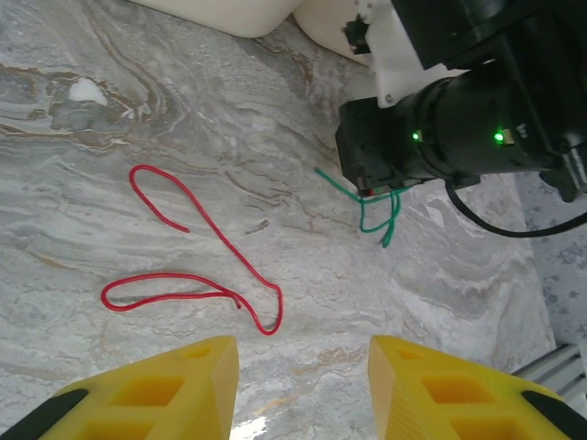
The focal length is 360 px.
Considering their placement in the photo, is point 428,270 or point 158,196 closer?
point 158,196

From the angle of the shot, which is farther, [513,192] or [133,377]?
[513,192]

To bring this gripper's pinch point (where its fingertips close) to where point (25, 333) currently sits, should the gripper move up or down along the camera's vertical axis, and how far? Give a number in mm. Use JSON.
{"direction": "down", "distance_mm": 25}

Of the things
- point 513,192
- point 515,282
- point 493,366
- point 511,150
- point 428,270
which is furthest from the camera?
point 513,192

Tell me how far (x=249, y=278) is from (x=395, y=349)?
0.200m

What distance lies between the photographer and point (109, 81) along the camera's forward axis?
24.4cm

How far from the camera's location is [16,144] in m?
0.206

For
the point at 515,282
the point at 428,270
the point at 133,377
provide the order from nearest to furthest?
the point at 133,377 < the point at 428,270 < the point at 515,282

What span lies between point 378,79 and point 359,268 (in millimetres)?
168

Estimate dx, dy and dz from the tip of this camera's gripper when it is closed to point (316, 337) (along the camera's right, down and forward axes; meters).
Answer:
(0.014, 0.060, 0.200)

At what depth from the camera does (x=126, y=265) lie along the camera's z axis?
0.225 m

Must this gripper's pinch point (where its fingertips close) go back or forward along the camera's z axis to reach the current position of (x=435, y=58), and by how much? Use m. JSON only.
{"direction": "forward", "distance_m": 0.071}

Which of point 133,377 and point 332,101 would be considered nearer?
point 133,377

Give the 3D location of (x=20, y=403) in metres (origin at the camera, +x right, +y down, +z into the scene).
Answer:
(-0.143, 0.094, 0.183)

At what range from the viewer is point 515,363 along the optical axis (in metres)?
0.450

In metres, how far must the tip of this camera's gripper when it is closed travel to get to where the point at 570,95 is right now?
0.146

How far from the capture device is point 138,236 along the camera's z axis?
233 millimetres

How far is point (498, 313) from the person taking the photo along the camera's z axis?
45.3cm

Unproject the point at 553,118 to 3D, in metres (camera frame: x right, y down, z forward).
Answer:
(0.107, -0.043, 0.149)

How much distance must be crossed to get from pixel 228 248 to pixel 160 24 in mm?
181

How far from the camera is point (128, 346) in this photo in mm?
216

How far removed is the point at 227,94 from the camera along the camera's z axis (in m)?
0.295

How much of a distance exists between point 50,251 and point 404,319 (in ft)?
0.986

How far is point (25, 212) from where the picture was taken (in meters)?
0.202

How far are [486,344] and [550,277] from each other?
10.06 inches

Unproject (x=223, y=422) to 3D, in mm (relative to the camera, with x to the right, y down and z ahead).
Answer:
(-17, 45, 80)

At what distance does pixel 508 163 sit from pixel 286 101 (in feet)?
0.703
